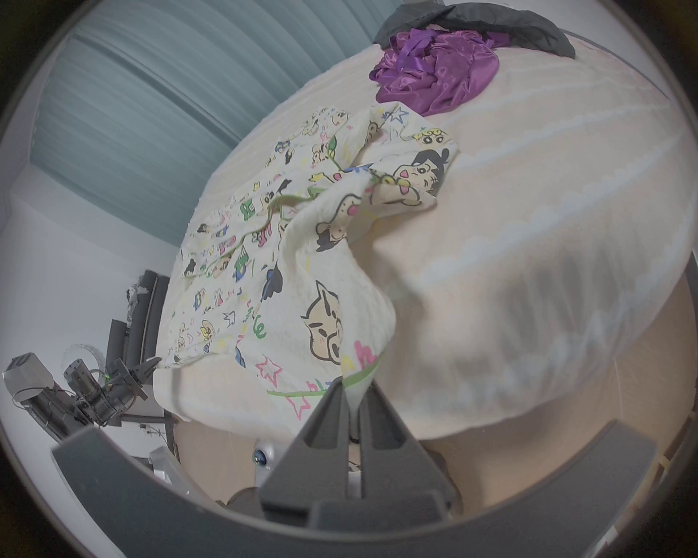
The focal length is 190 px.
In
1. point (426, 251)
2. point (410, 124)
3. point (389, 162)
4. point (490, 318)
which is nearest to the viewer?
point (490, 318)

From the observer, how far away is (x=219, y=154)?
1.171 metres

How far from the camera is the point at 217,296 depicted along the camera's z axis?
0.263m

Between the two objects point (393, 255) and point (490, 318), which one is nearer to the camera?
point (490, 318)

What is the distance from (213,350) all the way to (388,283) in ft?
0.836

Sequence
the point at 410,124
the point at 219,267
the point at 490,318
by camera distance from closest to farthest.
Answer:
the point at 490,318 < the point at 410,124 < the point at 219,267

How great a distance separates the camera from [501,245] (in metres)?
0.097

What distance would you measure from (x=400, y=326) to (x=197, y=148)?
1.893 metres

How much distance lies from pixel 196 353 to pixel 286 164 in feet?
1.201

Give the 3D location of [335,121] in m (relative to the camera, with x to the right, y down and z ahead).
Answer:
(-0.019, -0.238, 0.233)

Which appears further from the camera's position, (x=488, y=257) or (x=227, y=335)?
(x=227, y=335)

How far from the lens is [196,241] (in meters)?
0.399

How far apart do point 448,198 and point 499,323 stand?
0.095 meters

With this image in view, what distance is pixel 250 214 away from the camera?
1.012 ft

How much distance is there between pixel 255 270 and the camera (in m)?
0.223

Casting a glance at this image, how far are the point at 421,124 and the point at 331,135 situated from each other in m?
0.139

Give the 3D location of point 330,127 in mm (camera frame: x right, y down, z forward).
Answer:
(-28, -241, 248)

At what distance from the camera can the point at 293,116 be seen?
1.525ft

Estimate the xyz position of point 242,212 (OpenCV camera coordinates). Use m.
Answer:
(-0.202, -0.126, 0.319)

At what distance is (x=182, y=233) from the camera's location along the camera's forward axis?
1.696 m

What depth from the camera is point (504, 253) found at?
0.309ft

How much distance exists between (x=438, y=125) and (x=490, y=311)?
200 millimetres
